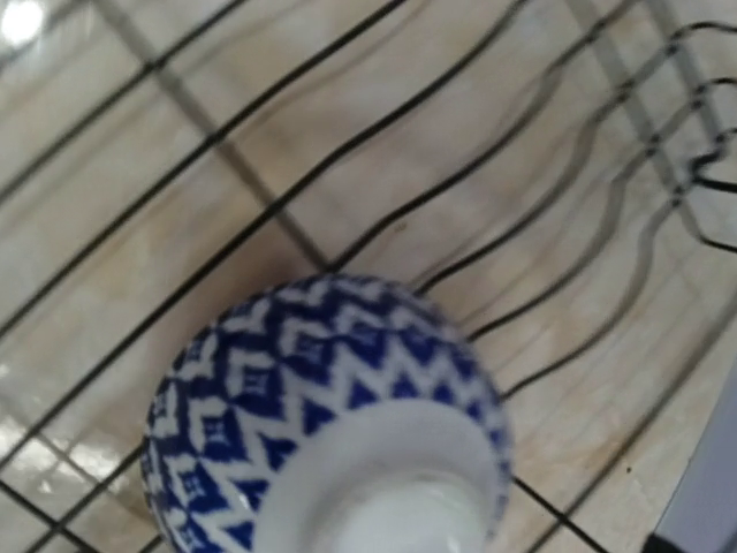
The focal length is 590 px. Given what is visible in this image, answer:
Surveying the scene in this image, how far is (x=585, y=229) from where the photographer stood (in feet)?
0.79

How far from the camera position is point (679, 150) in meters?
0.25

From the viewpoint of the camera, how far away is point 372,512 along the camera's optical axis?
0.13 metres

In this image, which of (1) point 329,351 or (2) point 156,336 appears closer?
(1) point 329,351

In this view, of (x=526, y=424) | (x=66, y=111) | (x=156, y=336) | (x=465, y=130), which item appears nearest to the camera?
(x=66, y=111)

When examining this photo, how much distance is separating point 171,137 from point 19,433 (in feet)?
0.35

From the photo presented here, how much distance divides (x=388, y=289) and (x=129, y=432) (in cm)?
9.9

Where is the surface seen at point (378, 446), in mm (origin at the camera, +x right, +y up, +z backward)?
(4, -40, -137)

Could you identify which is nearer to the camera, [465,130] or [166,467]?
[166,467]

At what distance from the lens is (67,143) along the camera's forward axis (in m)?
0.16

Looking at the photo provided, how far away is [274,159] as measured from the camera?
18.7 cm

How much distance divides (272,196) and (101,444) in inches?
3.94

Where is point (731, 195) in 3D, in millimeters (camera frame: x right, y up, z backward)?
(194, 43, -277)

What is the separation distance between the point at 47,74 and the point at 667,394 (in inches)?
12.42

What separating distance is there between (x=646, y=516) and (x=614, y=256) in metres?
0.17

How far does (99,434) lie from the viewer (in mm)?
181

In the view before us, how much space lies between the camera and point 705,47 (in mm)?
254

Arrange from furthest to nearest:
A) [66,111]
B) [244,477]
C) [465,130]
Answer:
[465,130] > [66,111] > [244,477]

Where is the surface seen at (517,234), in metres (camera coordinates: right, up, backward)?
(0.061, 0.017, -0.228)

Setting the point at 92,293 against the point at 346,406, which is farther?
the point at 92,293

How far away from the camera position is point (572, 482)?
274 mm

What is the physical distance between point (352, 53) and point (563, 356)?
0.15 meters

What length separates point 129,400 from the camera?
183 mm
